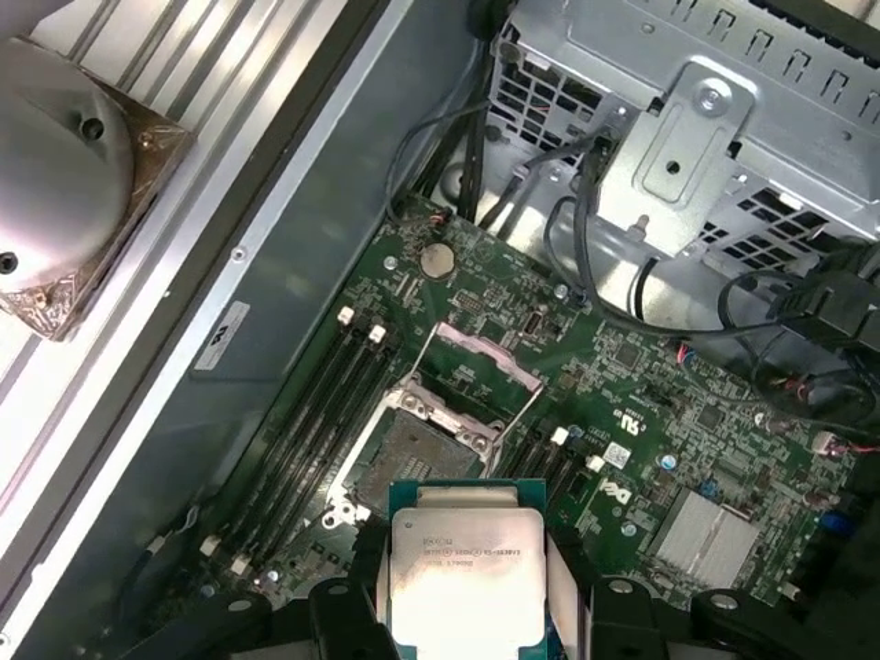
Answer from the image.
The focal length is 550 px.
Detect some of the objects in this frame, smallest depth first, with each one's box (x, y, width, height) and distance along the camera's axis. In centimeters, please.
black cable: [575, 140, 205, 200]; 25.1 cm
black cable: [384, 102, 106, 122]; 28.8 cm
black cable: [111, 498, 102, 128]; 28.9 cm
black cable: [478, 135, 116, 104]; 29.1 cm
black cable: [804, 368, 73, 53]; 29.2 cm
black cable: [716, 271, 86, 95]; 30.4 cm
black cable: [751, 331, 126, 106]; 30.6 cm
green motherboard: [198, 201, 654, 405]; 30.8 cm
black cable: [632, 257, 28, 65]; 32.0 cm
black cable: [543, 195, 39, 98]; 32.1 cm
black cable: [458, 45, 36, 178]; 33.2 cm
black cable: [411, 117, 58, 81]; 33.9 cm

